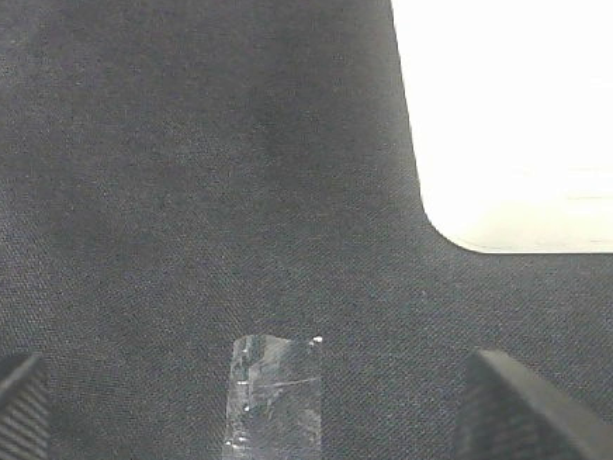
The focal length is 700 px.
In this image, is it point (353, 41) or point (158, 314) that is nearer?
point (158, 314)

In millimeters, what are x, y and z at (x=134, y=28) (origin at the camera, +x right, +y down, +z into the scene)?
(-113, -132, 455)

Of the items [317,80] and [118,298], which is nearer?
[118,298]

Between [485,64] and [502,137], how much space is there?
1.88 inches

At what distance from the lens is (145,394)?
1.074 feet

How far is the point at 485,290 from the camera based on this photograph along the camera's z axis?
36.4 centimetres

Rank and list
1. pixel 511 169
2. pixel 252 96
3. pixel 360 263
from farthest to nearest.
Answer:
pixel 252 96
pixel 360 263
pixel 511 169

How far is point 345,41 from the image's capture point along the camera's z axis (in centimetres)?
45.5

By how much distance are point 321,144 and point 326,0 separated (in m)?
0.122

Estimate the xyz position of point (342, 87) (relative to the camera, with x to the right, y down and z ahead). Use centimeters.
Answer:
(2.2, -8.7, 43.4)

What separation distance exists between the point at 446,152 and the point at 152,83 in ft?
0.639

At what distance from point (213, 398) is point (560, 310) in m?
0.176

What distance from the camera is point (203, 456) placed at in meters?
0.314

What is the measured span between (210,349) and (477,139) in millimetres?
158

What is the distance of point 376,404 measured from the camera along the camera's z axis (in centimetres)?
33.0

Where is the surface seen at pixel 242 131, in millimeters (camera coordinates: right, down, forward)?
(-38, -58, 413)

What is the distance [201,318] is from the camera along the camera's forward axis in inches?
13.75

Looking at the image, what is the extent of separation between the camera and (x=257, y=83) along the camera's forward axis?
0.434 m

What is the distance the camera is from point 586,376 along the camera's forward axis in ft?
1.123

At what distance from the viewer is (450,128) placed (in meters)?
0.326

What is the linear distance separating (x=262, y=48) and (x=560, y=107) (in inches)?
7.64

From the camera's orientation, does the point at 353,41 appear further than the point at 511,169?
Yes

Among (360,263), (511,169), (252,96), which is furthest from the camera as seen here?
(252,96)
